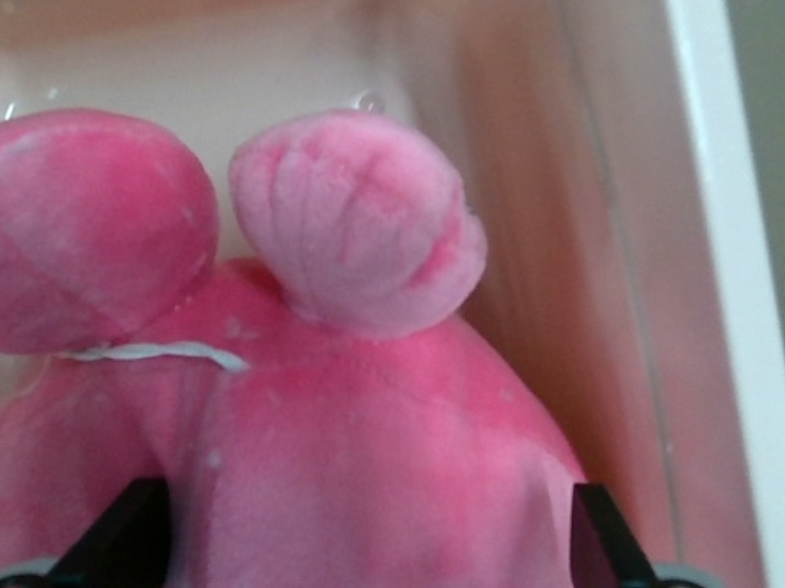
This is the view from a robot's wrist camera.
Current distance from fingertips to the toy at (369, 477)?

0.017 metres

